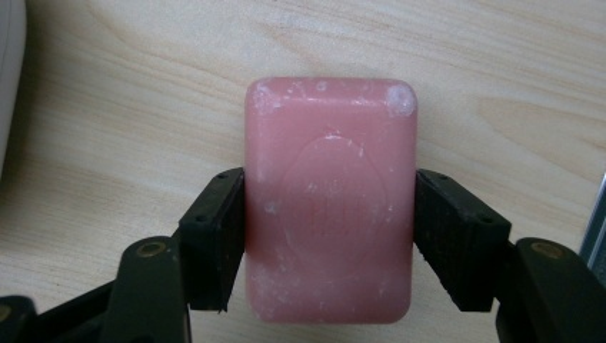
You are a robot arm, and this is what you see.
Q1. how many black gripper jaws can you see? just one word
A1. two

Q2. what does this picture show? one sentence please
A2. a pink bar that looks like soap, with some whitish marks on it, is between the black jaws of a gripper over a light wood-grain surface.

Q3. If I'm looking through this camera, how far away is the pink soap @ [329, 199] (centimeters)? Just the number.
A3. 8.1

